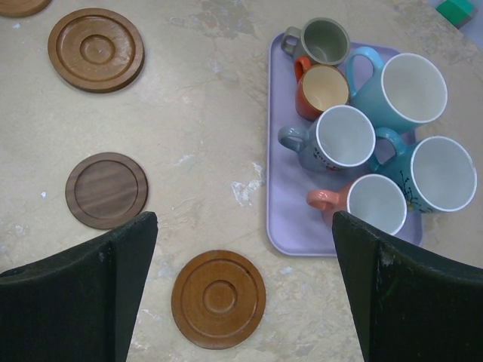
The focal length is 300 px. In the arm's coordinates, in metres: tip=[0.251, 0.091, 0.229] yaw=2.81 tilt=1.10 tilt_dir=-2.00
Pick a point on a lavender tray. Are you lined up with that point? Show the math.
Lavender tray: pixel (290, 219)
Spot straight below the gripper: (212, 232)
Gap right in the image: about 0.099 m
Gap up in the image: about 0.017 m
Image right, in the arm's axes = (cos(yaw), sin(yaw)) = (cos(2.81), sin(2.81)) = (-0.946, 0.326)
Image up, in the arm's axes = (-sin(yaw), cos(yaw)) = (-0.326, -0.946)
Move = gap right * image right + gap up * image up = 0.099 * (-0.946, 0.326) + 0.017 * (-0.326, -0.946) = (-0.099, 0.016) m
New position = tip + move = (0.251, 0.091) + (-0.099, 0.016) = (0.152, 0.107) m
Length of the move = sqrt((-0.099)^2 + 0.016^2) = 0.100 m
Lined up (within 0.02 m)? 0.100 >= 0.02, so no
